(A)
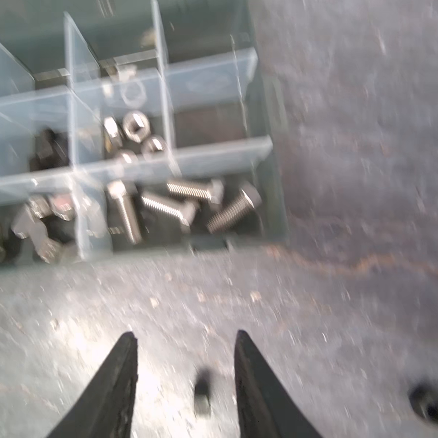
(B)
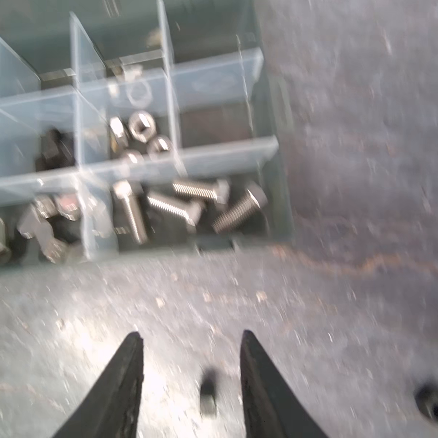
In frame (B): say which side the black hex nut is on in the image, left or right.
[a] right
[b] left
a
